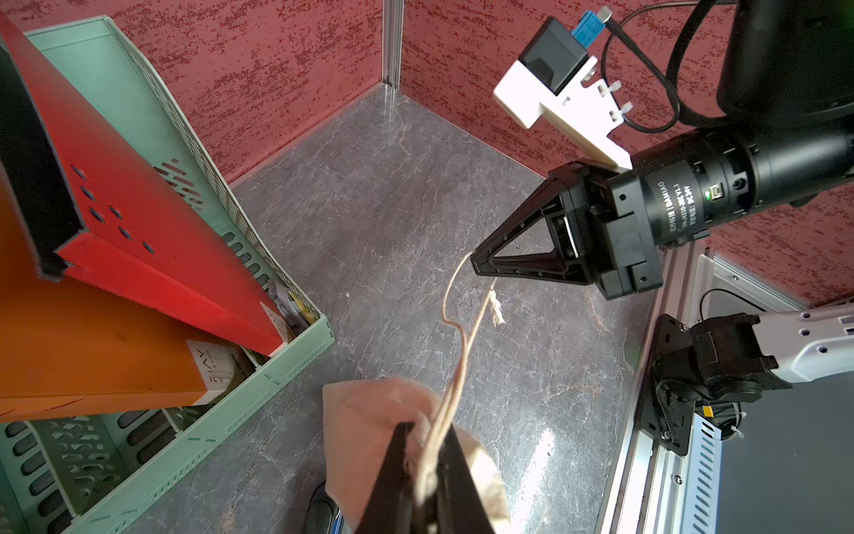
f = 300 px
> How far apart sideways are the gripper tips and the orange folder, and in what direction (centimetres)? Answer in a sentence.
The lateral move that lines the hand up with the orange folder is 23 centimetres left.
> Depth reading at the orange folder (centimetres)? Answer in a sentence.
As far as I can tell, the orange folder is 21 centimetres from the camera.
